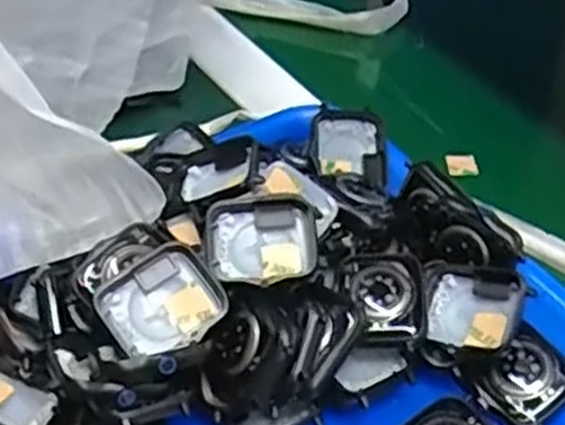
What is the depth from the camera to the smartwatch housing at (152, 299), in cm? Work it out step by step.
Opposite edges: (113, 337), (210, 273)
True size across the line of sight ≈ 4.4 cm
Apparent size = √((210 - 113)² + (337 - 273)²) = 116 px
Focal length ≈ 840 px
Distance from the camera = focal length · true size / apparent size = 840 · 4.4 / 116 = 31.9 cm
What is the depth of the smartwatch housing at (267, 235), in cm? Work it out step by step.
Opposite edges: (204, 240), (317, 240)
True size across the line of sight ≈ 4.5 cm
Apparent size = 317 - 204 = 113 px
Distance from the camera = focal length · true size / apparent size = 840 · 4.5 / 113 = 33.5 cm
